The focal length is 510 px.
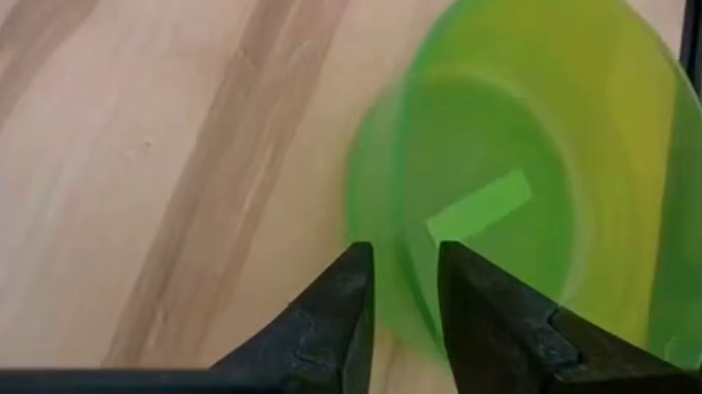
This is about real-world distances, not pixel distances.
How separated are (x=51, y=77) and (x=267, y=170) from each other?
54mm

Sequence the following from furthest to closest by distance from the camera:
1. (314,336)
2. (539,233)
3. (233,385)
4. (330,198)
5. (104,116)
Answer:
(539,233) → (330,198) → (104,116) → (314,336) → (233,385)

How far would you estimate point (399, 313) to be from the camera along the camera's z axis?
0.14 m

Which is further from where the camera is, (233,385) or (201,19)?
(201,19)

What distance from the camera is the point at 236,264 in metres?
0.13

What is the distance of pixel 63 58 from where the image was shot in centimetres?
11.8

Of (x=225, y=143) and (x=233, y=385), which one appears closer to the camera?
(x=233, y=385)

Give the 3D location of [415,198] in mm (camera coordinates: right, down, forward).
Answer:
(19, 0, 150)

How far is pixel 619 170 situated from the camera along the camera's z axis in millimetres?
171

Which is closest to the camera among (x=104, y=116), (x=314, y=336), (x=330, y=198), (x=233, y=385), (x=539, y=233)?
(x=233, y=385)

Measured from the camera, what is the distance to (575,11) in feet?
0.50

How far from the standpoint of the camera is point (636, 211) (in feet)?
0.55

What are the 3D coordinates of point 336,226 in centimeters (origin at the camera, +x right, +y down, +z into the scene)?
(-0.4, 0.8, 14.4)

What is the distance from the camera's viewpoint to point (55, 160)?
115mm

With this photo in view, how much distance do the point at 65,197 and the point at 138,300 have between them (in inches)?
1.12

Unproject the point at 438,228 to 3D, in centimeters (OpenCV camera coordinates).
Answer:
(2.6, 0.9, 15.3)

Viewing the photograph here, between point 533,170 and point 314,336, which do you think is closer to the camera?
point 314,336

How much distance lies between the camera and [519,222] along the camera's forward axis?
0.17 meters

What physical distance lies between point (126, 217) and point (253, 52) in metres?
0.06

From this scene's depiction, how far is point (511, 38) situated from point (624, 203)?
6.8cm

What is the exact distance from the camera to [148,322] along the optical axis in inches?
4.67

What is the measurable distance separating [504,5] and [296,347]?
125 mm
